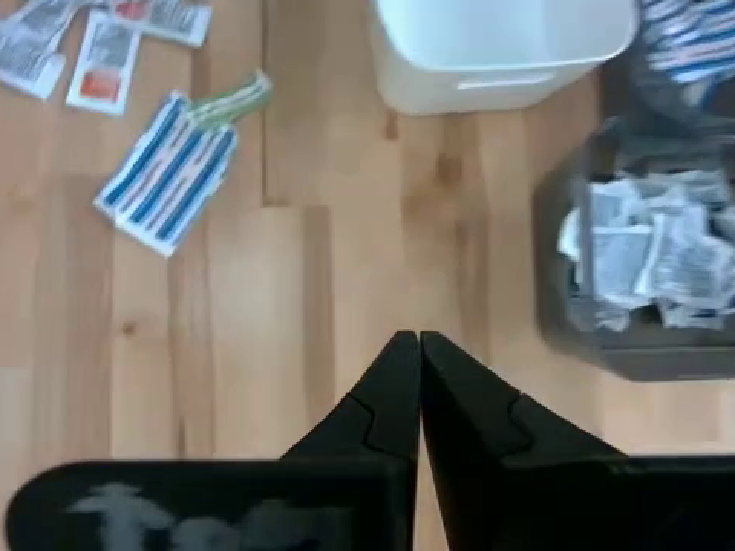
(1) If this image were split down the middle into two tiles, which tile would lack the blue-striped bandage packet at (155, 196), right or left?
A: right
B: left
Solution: A
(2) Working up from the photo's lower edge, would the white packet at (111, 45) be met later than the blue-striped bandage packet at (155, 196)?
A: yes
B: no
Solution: A
